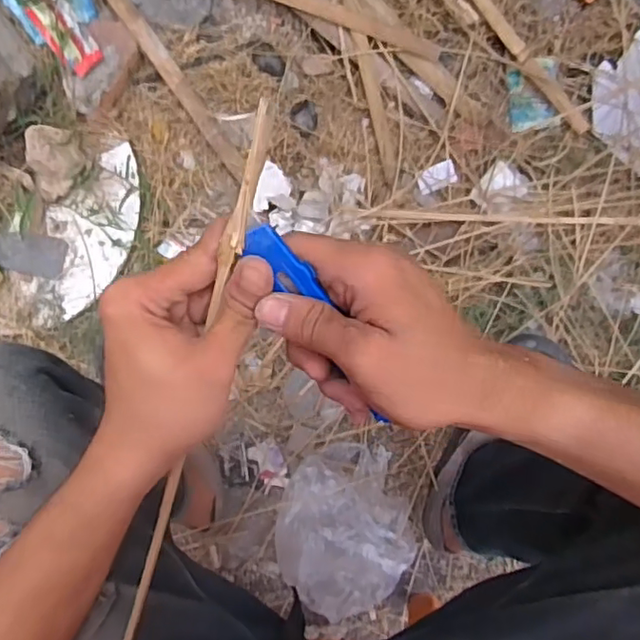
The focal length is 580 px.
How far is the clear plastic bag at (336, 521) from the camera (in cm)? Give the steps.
Opposite edges: (336, 443), (336, 624)
True span ≈ 25.0 cm
Span in the image = 624 − 443 = 181 px
Distance = focal length × true span ÷ span in the image = 580 × 25.0 ÷ 181 = 80.1 cm
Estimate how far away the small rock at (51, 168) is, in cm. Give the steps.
Opposite edges: (51, 126), (51, 202)
True span ≈ 10.7 cm
Span in the image = 202 − 126 = 76 px
Distance = focal length × true span ÷ span in the image = 580 × 10.7 ÷ 76 = 81.7 cm
